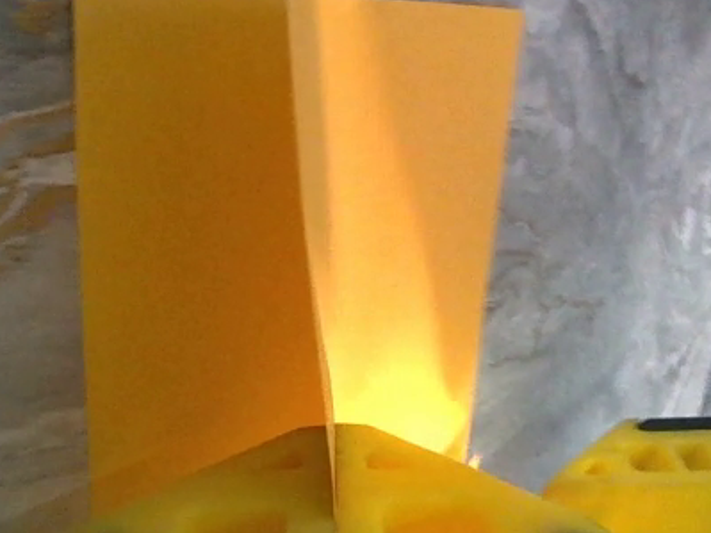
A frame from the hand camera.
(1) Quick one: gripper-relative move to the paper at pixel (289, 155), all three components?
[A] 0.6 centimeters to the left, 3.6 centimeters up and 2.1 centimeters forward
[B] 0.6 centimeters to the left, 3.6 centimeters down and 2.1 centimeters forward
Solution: [A] 0.6 centimeters to the left, 3.6 centimeters up and 2.1 centimeters forward
